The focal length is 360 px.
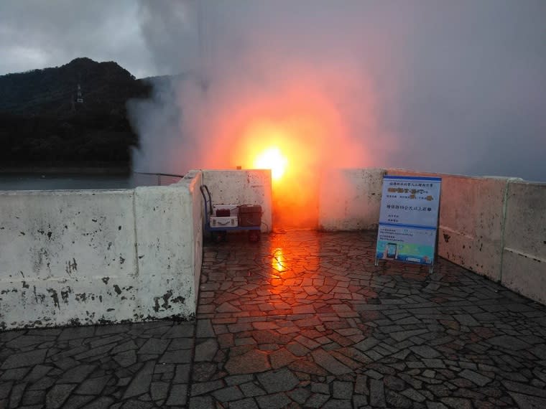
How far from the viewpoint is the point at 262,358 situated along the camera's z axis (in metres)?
3.41

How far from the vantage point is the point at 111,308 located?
4.04 m

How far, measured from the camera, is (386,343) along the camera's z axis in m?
3.69

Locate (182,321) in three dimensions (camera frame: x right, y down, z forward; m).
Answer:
(-1.04, 1.34, 4.18)

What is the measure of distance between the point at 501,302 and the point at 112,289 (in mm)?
4801

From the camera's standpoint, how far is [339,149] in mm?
16594

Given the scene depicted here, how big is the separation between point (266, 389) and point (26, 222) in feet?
9.69

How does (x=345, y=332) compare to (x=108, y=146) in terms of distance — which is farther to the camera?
(x=108, y=146)

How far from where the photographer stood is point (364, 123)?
18688mm

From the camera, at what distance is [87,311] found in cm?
401

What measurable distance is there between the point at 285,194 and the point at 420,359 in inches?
336

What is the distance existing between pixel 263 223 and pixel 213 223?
1.45 meters

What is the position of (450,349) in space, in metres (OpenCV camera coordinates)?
(1.75, 1.42, 3.58)

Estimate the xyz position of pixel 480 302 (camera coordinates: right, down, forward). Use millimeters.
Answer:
(2687, 1271, 4723)

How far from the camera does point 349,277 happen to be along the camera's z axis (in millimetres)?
5660

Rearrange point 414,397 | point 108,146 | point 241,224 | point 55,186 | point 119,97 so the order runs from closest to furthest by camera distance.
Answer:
1. point 414,397
2. point 241,224
3. point 55,186
4. point 108,146
5. point 119,97

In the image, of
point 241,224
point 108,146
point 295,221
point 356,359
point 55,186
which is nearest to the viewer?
point 356,359

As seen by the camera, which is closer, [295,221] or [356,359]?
[356,359]

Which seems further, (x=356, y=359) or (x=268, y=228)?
(x=268, y=228)

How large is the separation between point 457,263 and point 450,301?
1.73m

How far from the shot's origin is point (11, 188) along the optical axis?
68.9 feet

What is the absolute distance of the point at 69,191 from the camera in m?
3.87

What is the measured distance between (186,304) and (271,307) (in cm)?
106
